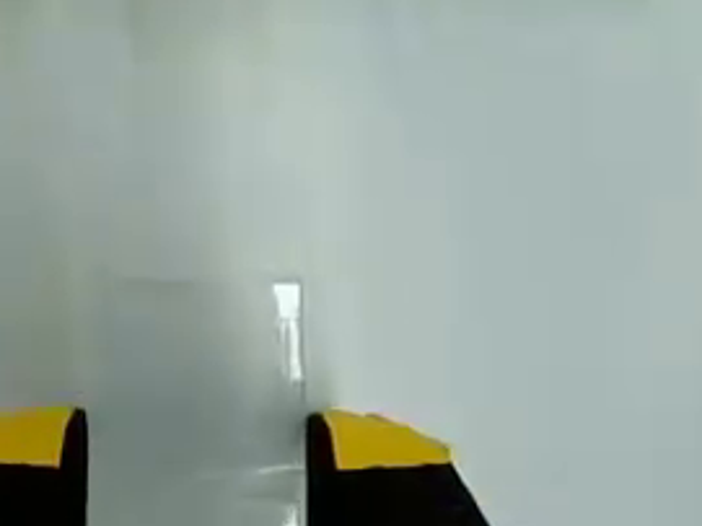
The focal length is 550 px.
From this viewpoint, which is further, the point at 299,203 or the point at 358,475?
the point at 299,203

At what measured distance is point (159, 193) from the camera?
124 millimetres

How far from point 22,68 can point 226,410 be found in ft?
0.334

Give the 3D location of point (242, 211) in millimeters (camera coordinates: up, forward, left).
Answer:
(12, 129, 26)

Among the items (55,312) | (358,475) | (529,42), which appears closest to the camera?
(358,475)

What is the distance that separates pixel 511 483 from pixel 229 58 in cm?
14.2

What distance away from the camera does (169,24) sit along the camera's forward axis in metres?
0.127

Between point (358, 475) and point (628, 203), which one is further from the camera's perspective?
point (628, 203)

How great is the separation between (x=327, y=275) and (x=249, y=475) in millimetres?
52

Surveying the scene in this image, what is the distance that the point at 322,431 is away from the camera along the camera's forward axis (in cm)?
10.5

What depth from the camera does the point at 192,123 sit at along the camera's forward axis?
127 millimetres

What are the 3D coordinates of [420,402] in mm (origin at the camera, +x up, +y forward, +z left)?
(-36, 139, -19)

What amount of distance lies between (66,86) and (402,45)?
93mm

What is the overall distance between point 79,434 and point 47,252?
0.047 metres

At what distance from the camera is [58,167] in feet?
0.385

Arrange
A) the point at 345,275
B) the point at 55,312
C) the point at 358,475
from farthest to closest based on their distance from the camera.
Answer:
the point at 345,275, the point at 55,312, the point at 358,475

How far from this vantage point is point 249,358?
128 millimetres

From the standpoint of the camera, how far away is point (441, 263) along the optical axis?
0.143m

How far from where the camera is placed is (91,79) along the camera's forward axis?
0.121m

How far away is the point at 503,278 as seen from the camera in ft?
0.486

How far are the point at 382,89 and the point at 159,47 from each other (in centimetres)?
6.1

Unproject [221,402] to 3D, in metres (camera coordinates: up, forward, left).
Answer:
(-0.034, 0.125, 0.029)
